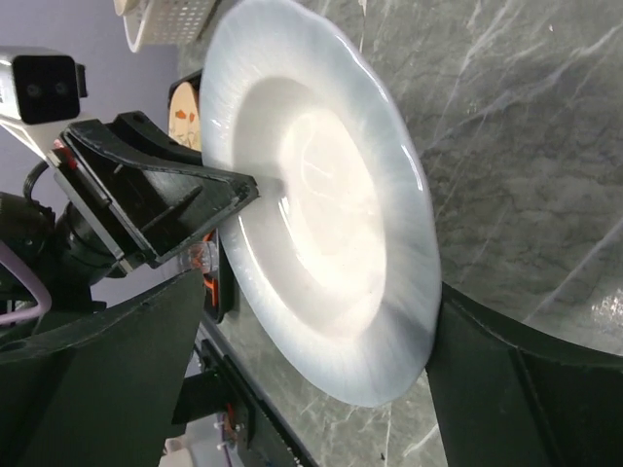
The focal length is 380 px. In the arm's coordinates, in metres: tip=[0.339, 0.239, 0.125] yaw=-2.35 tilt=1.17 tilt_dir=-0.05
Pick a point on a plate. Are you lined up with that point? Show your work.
Plate: pixel (334, 253)
Spot straight below the gripper: (374, 268)
Offset right in the picture ≈ -0.035 m
Offset up in the picture ≈ 0.002 m
Picture right, in the arm's axes = (cos(yaw), sin(yaw)) = (cos(-2.35), sin(-2.35)) = (-0.703, -0.711)
Picture up, in the arm's axes = (-sin(yaw), cos(yaw)) = (0.711, -0.703)
Move = offset right × picture right + offset up × picture up = -0.035 × (-0.703, -0.711) + 0.002 × (0.711, -0.703) = (0.026, 0.023) m
Target = tip + move = (0.339, 0.239) + (0.026, 0.023) = (0.365, 0.262) m
Distance to move = √(0.026² + 0.023²) = 0.035 m
Lined up (within 0.02 m)? 0.035 ≥ 0.02, so no
